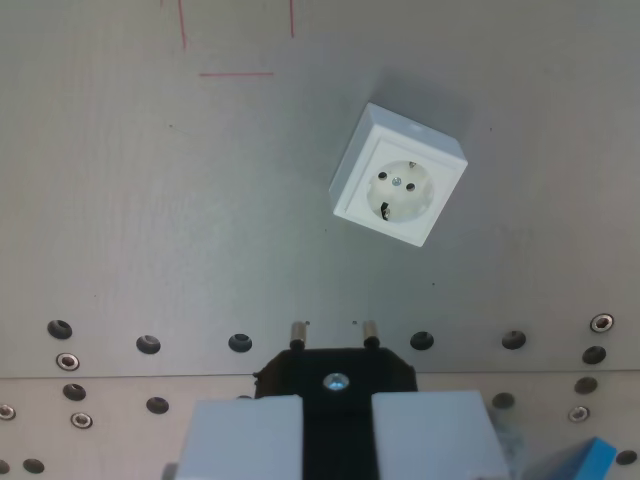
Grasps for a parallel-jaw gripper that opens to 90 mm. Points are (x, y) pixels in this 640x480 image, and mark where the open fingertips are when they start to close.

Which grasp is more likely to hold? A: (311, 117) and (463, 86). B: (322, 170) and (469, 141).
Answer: B

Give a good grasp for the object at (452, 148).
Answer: [[332, 147], [453, 195]]

